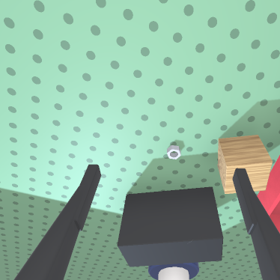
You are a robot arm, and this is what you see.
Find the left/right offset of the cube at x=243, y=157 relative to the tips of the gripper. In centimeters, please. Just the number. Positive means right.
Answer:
6.7
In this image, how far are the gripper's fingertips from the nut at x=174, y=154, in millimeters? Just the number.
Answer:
89
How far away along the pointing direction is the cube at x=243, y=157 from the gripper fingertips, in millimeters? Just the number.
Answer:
46
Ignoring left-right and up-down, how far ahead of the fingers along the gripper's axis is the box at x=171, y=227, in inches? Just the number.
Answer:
1.0
